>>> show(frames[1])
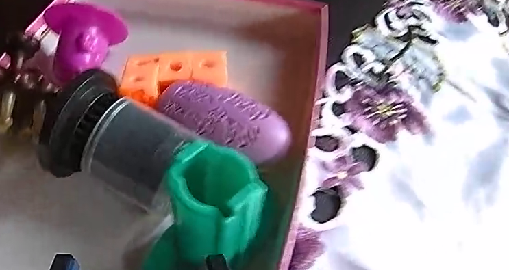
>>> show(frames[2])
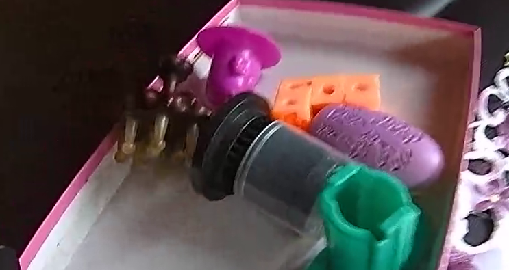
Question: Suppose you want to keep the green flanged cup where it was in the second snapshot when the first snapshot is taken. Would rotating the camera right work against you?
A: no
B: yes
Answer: B

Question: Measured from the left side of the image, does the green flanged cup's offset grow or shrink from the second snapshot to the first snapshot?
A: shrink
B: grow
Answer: A

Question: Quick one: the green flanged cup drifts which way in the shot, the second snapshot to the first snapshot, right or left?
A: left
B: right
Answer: A

